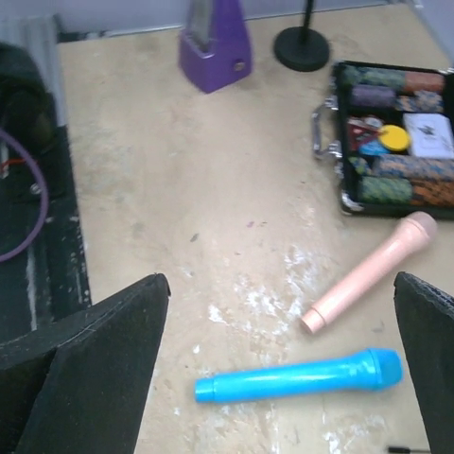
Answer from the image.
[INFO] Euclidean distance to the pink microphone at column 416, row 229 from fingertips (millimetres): 445
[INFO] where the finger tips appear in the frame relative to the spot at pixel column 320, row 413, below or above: above
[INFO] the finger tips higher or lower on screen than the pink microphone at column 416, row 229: lower
